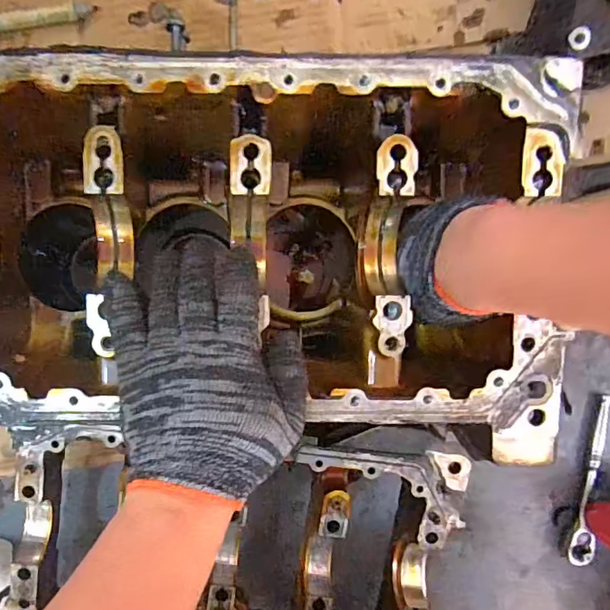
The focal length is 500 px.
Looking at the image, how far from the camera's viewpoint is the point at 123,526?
25.1 centimetres

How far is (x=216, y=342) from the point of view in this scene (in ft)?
0.963

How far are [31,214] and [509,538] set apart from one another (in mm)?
635

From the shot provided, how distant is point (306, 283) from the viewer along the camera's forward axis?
55.9cm

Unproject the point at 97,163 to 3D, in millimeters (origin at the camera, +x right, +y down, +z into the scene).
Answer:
(-134, -88, 314)

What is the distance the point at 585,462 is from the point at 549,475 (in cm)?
4.0

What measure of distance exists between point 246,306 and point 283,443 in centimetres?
8.6

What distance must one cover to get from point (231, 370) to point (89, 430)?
0.208 metres

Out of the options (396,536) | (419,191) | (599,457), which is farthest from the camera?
(599,457)

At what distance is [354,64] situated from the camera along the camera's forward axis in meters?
0.340

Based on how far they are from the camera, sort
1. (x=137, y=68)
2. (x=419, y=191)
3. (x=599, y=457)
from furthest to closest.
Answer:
(x=599, y=457)
(x=419, y=191)
(x=137, y=68)

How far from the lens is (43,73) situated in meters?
0.306

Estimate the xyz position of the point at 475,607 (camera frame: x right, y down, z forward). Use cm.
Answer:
(21.3, 39.4, 63.9)

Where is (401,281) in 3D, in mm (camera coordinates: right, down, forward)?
(63, -13, 371)

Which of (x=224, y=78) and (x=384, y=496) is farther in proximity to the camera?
(x=384, y=496)

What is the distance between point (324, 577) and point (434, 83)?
430 mm

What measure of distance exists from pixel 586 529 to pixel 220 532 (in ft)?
1.643

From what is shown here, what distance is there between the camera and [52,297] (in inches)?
15.20

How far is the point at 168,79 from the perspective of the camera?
318 mm

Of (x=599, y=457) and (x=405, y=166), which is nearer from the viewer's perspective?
(x=405, y=166)

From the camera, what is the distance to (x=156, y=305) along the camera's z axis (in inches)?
12.25

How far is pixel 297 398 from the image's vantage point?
1.001 feet
